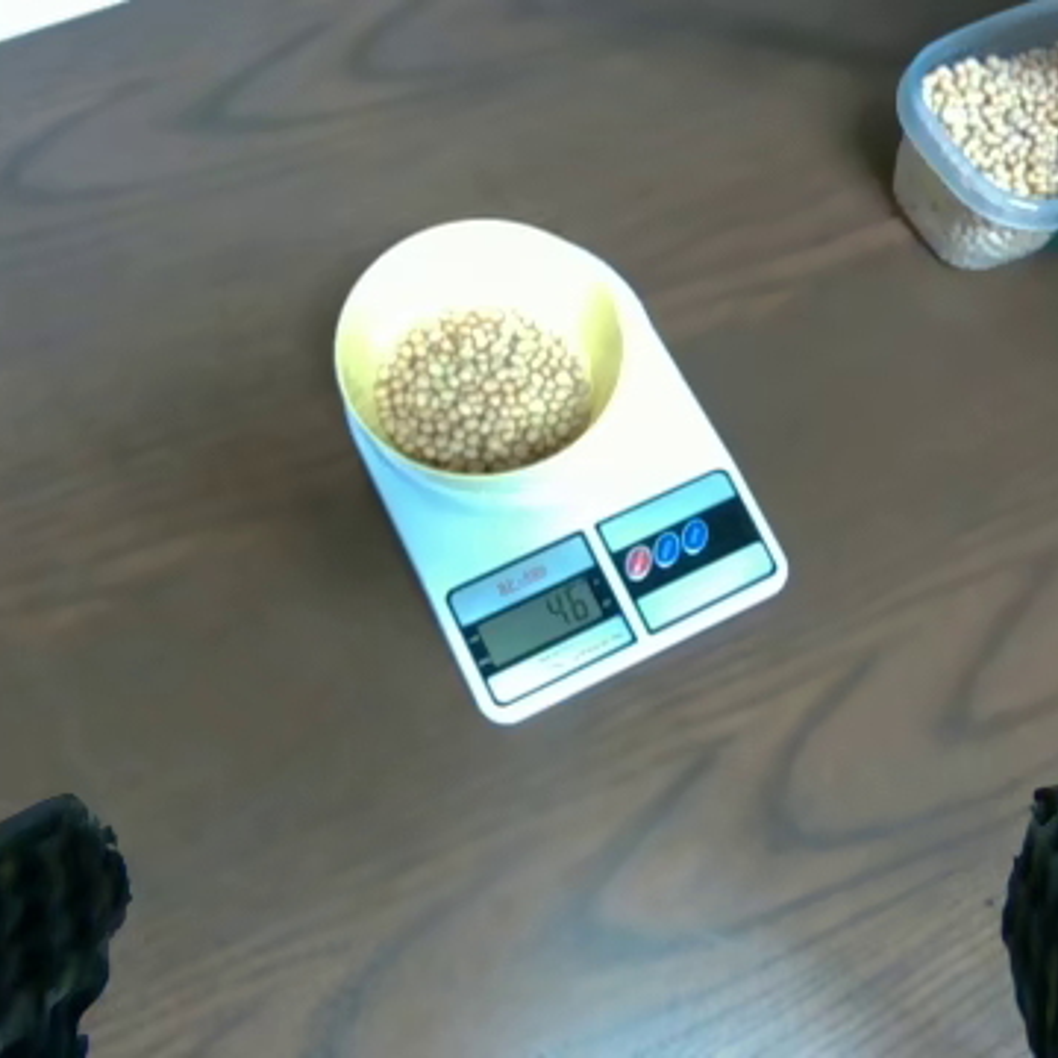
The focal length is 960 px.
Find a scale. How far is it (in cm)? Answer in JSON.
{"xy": [598, 553], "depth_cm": 42.5}
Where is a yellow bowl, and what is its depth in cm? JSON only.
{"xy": [465, 265], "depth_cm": 41.6}
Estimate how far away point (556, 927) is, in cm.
38.7
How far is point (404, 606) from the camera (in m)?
0.431
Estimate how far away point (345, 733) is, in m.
0.410
